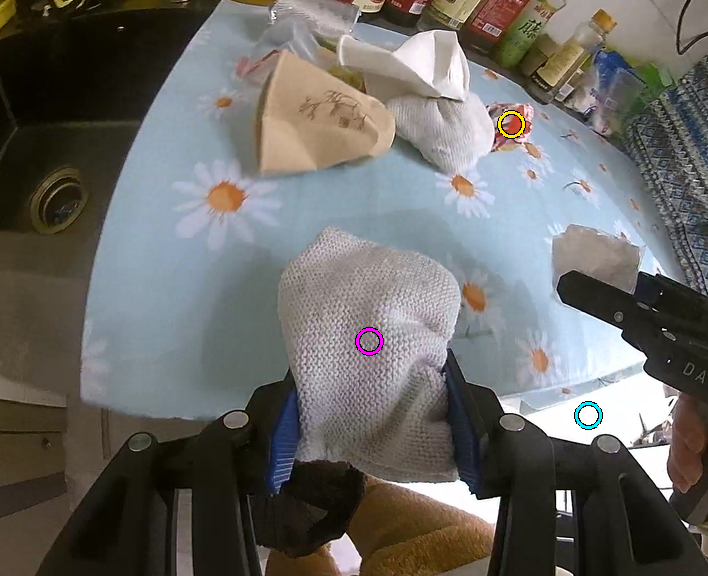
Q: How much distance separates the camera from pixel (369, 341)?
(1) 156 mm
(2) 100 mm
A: 2
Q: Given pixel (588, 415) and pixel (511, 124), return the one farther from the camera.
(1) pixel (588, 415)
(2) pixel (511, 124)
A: 1
